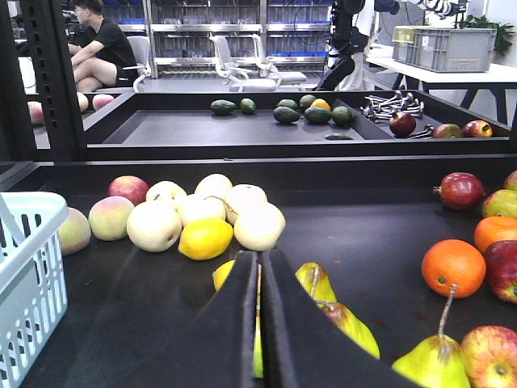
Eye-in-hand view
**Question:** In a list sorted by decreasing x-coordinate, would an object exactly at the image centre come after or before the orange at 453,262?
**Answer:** after

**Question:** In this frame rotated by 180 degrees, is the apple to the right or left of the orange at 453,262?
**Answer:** right

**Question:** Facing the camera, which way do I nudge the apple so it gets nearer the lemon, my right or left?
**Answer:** left

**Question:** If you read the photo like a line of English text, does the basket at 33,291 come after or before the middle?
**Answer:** before

